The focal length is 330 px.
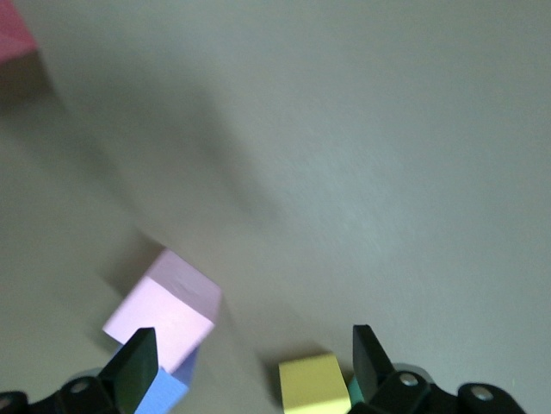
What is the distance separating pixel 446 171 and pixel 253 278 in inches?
7.97

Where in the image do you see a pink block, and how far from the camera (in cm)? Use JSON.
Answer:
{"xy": [164, 310], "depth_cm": 24.8}

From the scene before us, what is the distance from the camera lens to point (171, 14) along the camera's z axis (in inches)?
9.97

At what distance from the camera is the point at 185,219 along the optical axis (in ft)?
0.968

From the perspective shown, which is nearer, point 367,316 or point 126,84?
point 126,84

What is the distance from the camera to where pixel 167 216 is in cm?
29.3

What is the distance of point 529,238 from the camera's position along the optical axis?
32.4 cm

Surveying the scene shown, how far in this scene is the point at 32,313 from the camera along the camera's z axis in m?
0.307

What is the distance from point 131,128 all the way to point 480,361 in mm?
422

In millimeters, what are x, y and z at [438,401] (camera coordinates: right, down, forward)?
(49, 58, 100)

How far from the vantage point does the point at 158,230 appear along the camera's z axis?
296 millimetres

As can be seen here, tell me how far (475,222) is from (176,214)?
28.0 cm

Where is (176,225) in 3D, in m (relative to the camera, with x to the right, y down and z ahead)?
(-0.089, 0.015, 0.296)

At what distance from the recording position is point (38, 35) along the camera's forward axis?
0.251m

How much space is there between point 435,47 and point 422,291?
8.82 inches

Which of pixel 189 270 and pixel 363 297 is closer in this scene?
pixel 189 270

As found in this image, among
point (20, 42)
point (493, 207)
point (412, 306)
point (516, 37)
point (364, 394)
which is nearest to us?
point (364, 394)

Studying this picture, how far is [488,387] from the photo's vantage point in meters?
0.096
